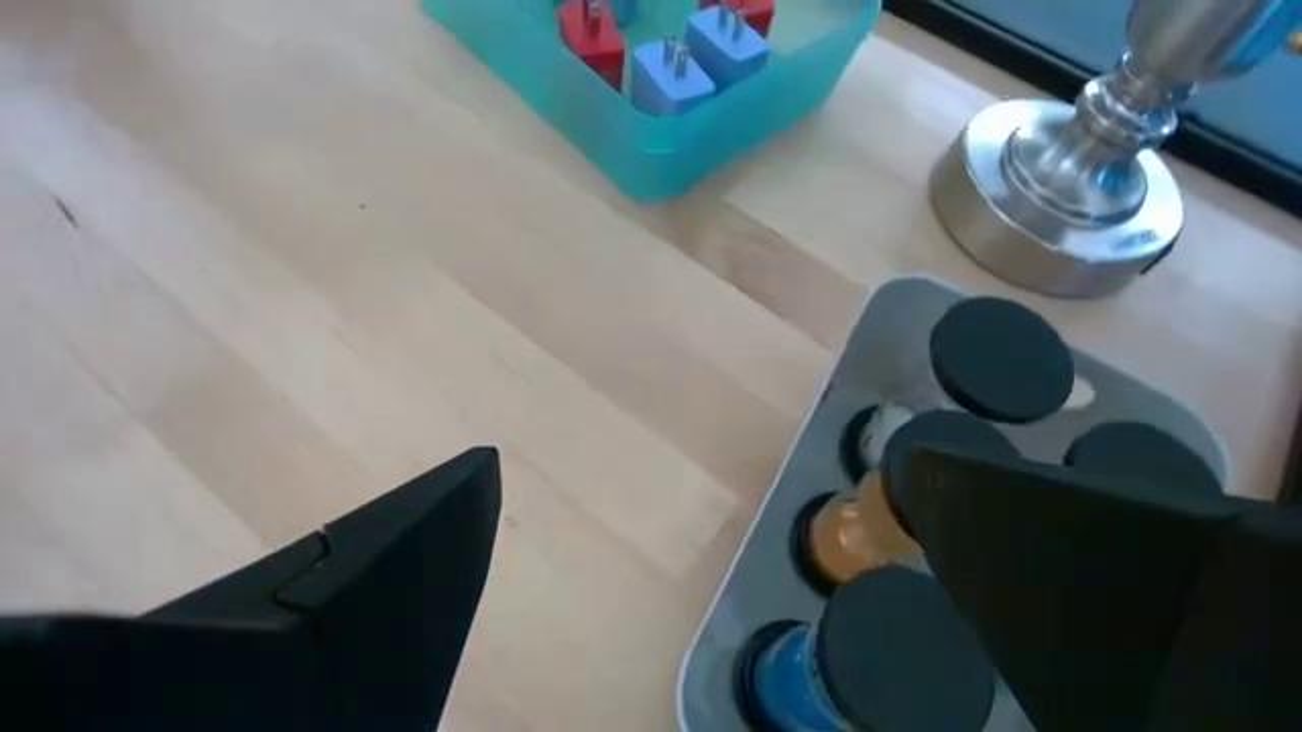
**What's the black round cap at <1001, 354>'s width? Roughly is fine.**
Something like 5 cm.

